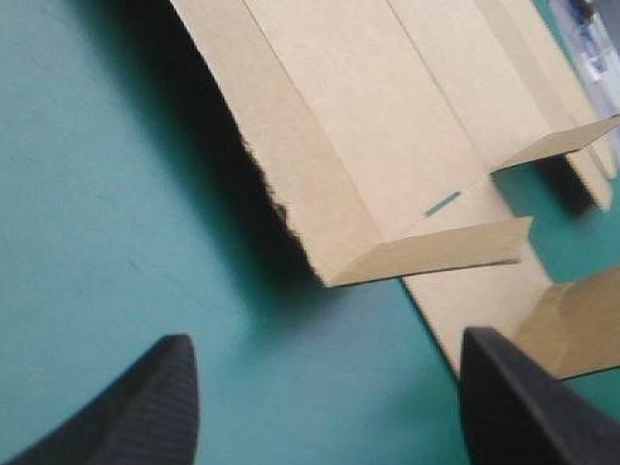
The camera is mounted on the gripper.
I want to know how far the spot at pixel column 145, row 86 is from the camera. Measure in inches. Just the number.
11.6
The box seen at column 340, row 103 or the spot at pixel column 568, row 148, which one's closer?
box seen at column 340, row 103
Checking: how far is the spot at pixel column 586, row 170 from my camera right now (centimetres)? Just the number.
53.5
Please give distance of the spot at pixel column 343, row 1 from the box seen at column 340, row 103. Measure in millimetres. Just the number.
92
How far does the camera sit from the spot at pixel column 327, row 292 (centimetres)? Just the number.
31.6
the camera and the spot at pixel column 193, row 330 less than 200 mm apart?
Nope
